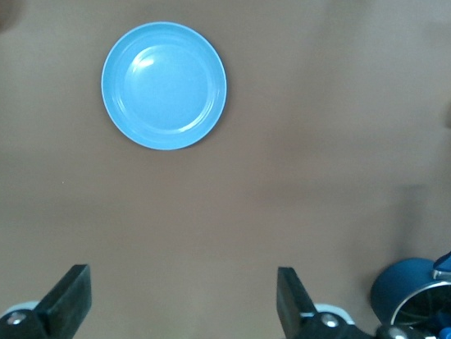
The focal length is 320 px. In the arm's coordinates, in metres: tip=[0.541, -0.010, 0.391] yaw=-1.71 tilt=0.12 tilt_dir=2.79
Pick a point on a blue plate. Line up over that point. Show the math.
Blue plate: pixel (163, 86)
Going straight down, the gripper lands at: (204, 141)
Gap right in the image ≈ -0.066 m
Gap up in the image ≈ 0.093 m
Image right, in the arm's axes = (cos(yaw), sin(yaw)) = (cos(-1.71), sin(-1.71)) = (-0.139, -0.990)
Image up, in the arm's axes = (-sin(yaw), cos(yaw)) = (0.990, -0.139)
Move = gap right · image right + gap up · image up = -0.066 · (-0.139, -0.990) + 0.093 · (0.990, -0.139) = (0.101, 0.052) m
Target = tip + move = (0.541, -0.010) + (0.101, 0.052) = (0.642, 0.042) m
Length of the move = √(0.101² + 0.052²) = 0.114 m
Lined up before moving (within 0.02 m)? 0.114 ≥ 0.02, so no
